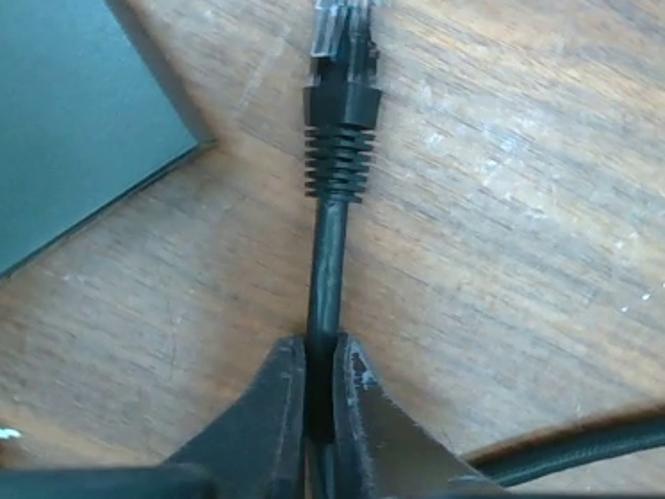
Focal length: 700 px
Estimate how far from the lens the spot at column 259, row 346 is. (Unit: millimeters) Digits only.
152
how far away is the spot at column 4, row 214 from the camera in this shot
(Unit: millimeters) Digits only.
122
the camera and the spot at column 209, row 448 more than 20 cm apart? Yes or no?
No.
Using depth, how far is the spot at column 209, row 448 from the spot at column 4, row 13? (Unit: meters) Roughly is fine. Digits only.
0.08
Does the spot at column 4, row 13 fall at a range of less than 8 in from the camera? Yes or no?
Yes.
